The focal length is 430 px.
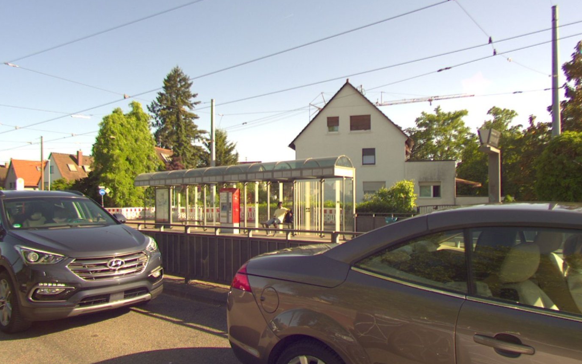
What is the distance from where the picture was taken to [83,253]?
4.61m

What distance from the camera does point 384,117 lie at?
36.0m

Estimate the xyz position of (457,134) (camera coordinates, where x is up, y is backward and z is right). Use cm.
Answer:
(600, -5739, 2170)

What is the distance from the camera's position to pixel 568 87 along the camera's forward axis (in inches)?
962

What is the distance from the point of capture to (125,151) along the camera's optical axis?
45.0m

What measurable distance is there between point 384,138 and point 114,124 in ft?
93.9

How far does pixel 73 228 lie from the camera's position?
5.53 metres

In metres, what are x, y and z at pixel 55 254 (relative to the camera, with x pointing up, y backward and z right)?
(-0.77, -4.50, -2.58)

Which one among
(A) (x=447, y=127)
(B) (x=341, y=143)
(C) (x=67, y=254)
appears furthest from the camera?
(A) (x=447, y=127)

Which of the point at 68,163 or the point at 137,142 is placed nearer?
the point at 137,142

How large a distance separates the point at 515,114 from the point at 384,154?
658 inches

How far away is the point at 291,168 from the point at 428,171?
22328 mm

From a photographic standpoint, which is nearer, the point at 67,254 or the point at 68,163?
the point at 67,254

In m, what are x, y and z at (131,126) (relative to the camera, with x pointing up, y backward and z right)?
(5.98, -46.93, -17.92)

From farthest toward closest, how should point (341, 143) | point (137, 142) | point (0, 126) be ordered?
point (137, 142), point (341, 143), point (0, 126)

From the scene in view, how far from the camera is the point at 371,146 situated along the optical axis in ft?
119

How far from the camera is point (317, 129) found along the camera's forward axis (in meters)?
37.4

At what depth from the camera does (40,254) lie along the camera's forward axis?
14.5 feet

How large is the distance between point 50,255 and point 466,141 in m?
55.8

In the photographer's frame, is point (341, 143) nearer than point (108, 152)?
Yes

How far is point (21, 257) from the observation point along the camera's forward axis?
175 inches

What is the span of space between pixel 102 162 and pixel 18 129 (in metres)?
24.3

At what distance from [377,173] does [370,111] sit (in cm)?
518
